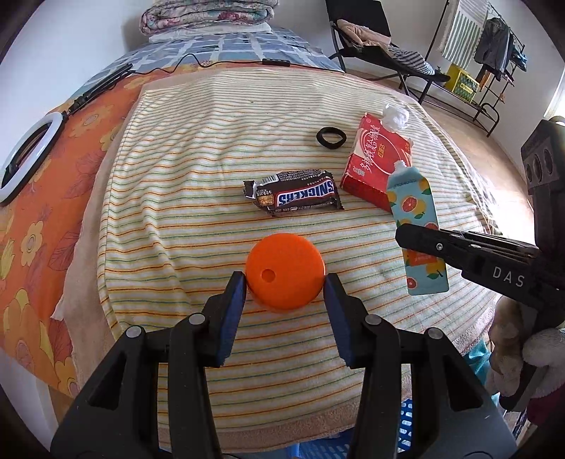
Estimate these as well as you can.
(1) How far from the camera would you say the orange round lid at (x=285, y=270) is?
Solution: From the lens, the orange round lid at (x=285, y=270) is about 11.3 cm away.
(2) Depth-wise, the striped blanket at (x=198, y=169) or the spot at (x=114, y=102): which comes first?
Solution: Between the striped blanket at (x=198, y=169) and the spot at (x=114, y=102), the one closer to the camera is the striped blanket at (x=198, y=169).
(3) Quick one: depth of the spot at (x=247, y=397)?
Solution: The distance between the camera and the spot at (x=247, y=397) comes out to 10.3 cm.
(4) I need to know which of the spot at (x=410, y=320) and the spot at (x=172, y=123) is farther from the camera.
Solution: Comparing how far the spot at (x=410, y=320) and the spot at (x=172, y=123) are from the camera, the farther is the spot at (x=172, y=123).
